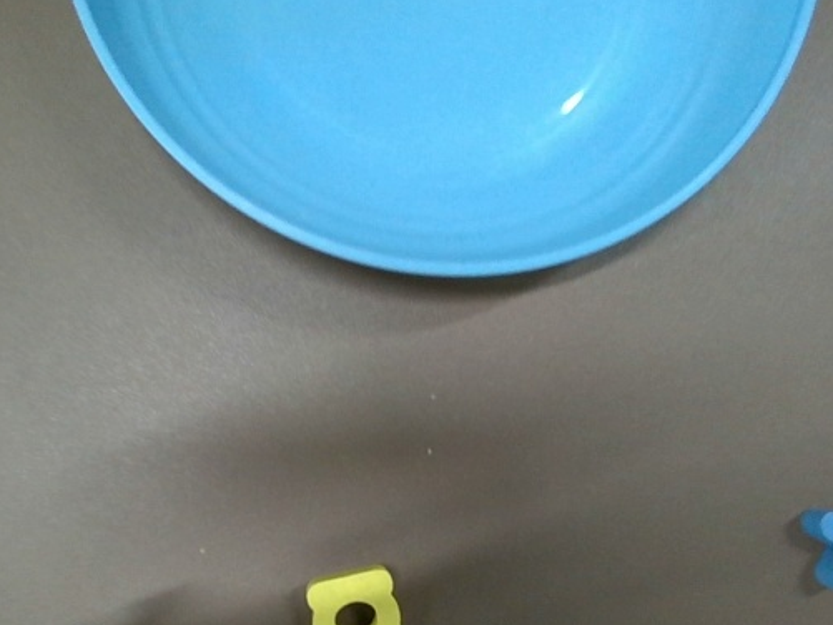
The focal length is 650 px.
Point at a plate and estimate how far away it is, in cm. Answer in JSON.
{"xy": [433, 133], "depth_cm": 18.9}
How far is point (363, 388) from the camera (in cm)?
18.7
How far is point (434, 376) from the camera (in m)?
0.188
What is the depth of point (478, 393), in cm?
18.9
